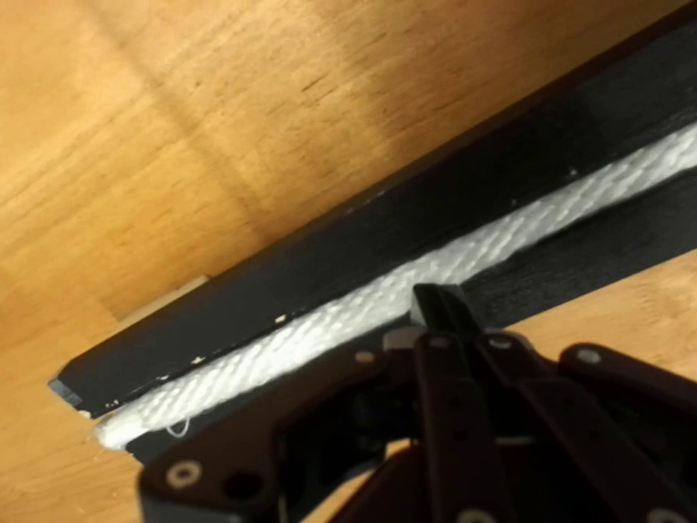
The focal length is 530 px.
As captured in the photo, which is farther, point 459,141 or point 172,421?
point 172,421

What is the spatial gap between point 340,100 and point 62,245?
0.529 ft

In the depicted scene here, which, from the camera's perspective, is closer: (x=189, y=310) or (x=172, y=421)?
(x=189, y=310)

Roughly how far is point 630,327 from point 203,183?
0.21 metres

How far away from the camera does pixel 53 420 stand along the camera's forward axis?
1.114 ft

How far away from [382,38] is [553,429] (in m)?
0.16

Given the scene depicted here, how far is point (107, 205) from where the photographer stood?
9.98 inches

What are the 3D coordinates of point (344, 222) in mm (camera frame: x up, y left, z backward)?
(13, 1, -178)

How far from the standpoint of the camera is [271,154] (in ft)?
0.76

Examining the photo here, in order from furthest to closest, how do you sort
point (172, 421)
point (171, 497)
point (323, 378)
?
point (172, 421)
point (323, 378)
point (171, 497)

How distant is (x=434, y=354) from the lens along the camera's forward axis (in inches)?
4.80

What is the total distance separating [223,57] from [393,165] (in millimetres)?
81

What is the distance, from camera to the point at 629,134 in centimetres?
15.4

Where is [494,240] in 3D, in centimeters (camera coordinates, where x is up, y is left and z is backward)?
(0.7, -4.8, -17.4)

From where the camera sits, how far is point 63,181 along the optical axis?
0.820 ft

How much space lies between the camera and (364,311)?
193mm

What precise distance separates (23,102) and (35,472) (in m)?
0.27

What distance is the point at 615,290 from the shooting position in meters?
0.24

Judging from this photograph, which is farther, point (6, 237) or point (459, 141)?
point (6, 237)

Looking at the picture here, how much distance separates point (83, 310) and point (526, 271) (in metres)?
0.23

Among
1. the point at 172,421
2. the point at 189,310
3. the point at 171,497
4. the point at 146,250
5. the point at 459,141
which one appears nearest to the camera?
the point at 171,497

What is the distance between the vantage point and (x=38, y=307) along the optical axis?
29.2 cm

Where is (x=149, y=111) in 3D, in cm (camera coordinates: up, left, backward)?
(6.4, 8.5, -22.7)
